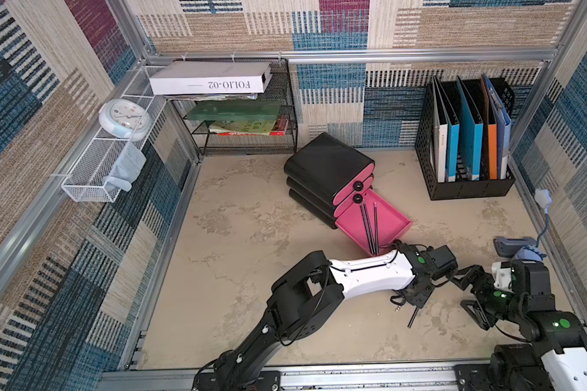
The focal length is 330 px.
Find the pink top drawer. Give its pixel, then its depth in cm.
(357, 180), 92.9 cm
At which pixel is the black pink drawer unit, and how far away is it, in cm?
(336, 189), 88.6 cm
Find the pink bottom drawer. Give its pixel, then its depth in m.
(392, 222), 1.019 m
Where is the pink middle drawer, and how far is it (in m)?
(347, 202), 0.948 m
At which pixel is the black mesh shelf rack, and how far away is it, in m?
(264, 123), 1.043 m
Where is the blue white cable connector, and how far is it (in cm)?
(543, 197), 79.9 cm
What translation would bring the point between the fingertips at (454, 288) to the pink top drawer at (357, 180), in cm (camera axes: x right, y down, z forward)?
-22.8, -26.4, 13.3
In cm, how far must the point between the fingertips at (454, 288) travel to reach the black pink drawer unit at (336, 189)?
38.5
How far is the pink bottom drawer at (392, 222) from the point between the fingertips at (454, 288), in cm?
28.6
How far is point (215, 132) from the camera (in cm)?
100.1
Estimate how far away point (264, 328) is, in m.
0.57
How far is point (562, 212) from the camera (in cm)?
98.9
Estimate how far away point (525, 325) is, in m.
0.57
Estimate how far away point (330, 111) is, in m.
1.15
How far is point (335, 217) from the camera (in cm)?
95.3
